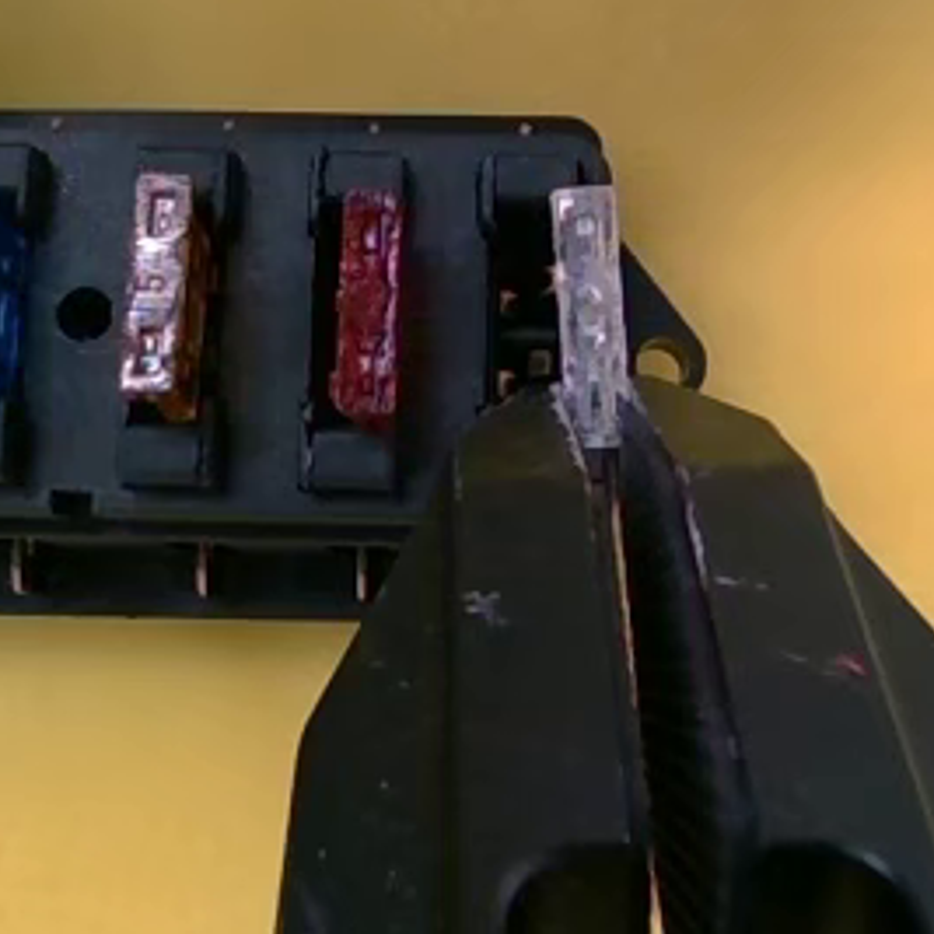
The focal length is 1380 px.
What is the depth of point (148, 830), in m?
0.13
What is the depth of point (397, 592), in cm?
7.1
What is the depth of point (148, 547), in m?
0.13
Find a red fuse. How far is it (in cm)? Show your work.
Position in the image: (369, 313)
Edge pixels: (362, 427), (372, 190)
Span in pixels = sqrt((372 - 362)^2 + (427 - 190)^2) = 237 px
Real span: about 2.0 cm
Distance = focal length * real span / span in pixels = 1380 * 2.0 / 237 = 11.6 cm
